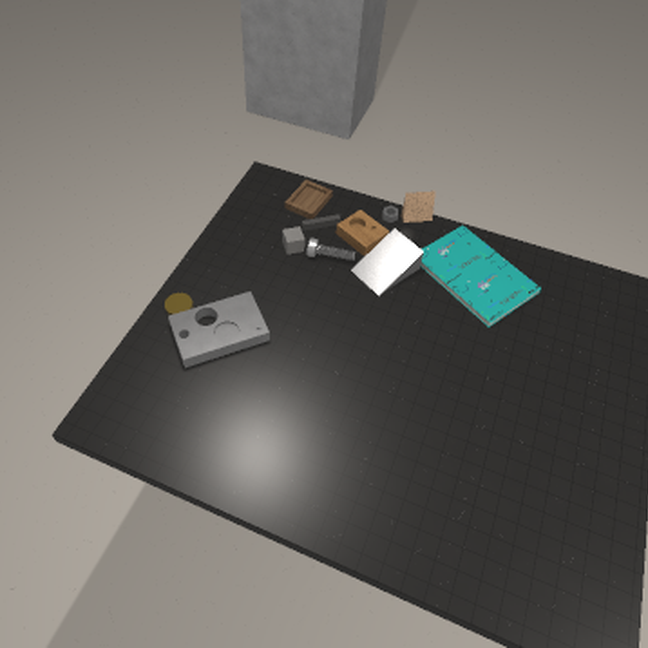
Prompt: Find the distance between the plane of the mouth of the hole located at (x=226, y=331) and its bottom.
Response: 5 mm.

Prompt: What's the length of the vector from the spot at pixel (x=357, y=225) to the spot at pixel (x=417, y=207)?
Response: 135 mm.

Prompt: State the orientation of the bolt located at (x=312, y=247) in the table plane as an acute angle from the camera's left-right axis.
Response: 13 deg.

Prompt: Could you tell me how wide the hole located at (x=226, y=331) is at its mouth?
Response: 46 mm.

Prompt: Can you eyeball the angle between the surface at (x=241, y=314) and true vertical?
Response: 89 deg.

